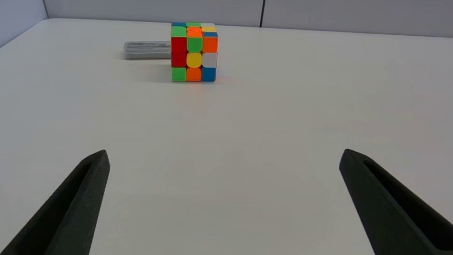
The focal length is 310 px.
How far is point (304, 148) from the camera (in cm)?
29.4
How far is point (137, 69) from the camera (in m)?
0.416
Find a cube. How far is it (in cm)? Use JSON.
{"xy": [193, 35], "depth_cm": 35.9}
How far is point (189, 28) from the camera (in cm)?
37.1
